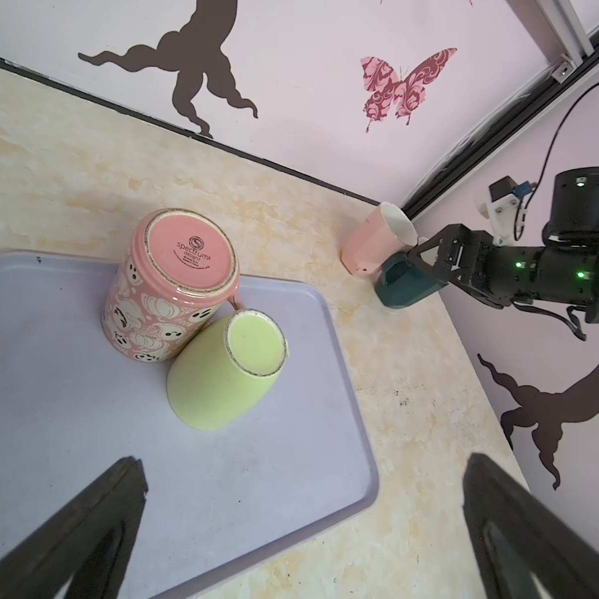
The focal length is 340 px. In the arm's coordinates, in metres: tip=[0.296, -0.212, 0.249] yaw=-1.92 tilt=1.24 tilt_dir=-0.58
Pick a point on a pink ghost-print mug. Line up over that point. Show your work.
Pink ghost-print mug: pixel (176, 277)
Where the gripper would land: (119, 543)
Error right in the picture ≈ -0.031 m (measured in the arm's xy plane; from this camera angle, the point appears right of the landing spot)
Error up in the picture ≈ 0.137 m
Picture right, in the arm's axes = (cos(yaw), sin(yaw)) = (cos(-1.92), sin(-1.92)) = (-0.342, -0.940)
Picture up, in the arm's axes = (-sin(yaw), cos(yaw)) = (0.940, -0.342)
Move = error right × picture right + error up × picture up = -0.031 × (-0.342, -0.940) + 0.137 × (0.940, -0.342) = (0.139, -0.018) m
Goal = tip + move = (0.296, -0.212) + (0.139, -0.018) = (0.435, -0.230) m
Distance to move = √(0.139² + (-0.018)²) = 0.140 m
Lined up already (within 0.02 m)? 0.140 ≥ 0.02, so no
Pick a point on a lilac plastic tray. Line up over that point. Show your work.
Lilac plastic tray: pixel (50, 406)
Where the gripper would land: (119, 543)
Error right in the picture ≈ -0.075 m
Error up in the picture ≈ 0.076 m
Picture right, in the arm's axes = (cos(yaw), sin(yaw)) = (cos(-1.92), sin(-1.92)) = (-0.342, -0.940)
Picture up, in the arm's axes = (-sin(yaw), cos(yaw)) = (0.940, -0.342)
Move = error right × picture right + error up × picture up = -0.075 × (-0.342, -0.940) + 0.076 × (0.940, -0.342) = (0.097, 0.045) m
Goal = tip + move = (0.296, -0.212) + (0.097, 0.045) = (0.393, -0.167) m
Distance to move = √(0.097² + 0.045²) = 0.107 m
Lined up already (within 0.02 m)? 0.107 ≥ 0.02, so no
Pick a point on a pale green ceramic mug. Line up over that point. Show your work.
Pale green ceramic mug: pixel (226, 369)
Where the gripper would land: (119, 543)
Error right in the picture ≈ 0.025 m
Error up in the picture ≈ 0.095 m
Picture right, in the arm's axes = (cos(yaw), sin(yaw)) = (cos(-1.92), sin(-1.92)) = (-0.342, -0.940)
Picture up, in the arm's axes = (-sin(yaw), cos(yaw)) = (0.940, -0.342)
Move = error right × picture right + error up × picture up = 0.025 × (-0.342, -0.940) + 0.095 × (0.940, -0.342) = (0.081, -0.056) m
Goal = tip + move = (0.296, -0.212) + (0.081, -0.056) = (0.377, -0.268) m
Distance to move = √(0.081² + (-0.056)²) = 0.098 m
Lined up already (within 0.02 m)? 0.098 ≥ 0.02, so no
